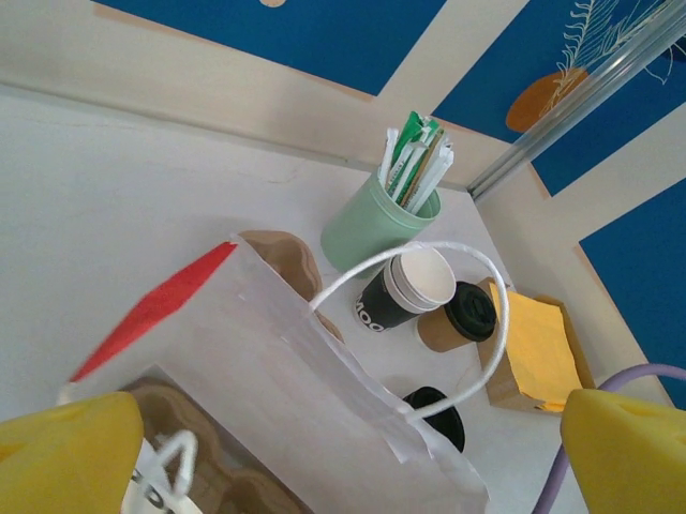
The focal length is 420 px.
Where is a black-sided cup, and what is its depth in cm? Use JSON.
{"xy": [415, 283], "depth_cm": 50.1}
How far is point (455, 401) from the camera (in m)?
0.542
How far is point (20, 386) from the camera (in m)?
0.363
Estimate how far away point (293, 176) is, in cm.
69.0
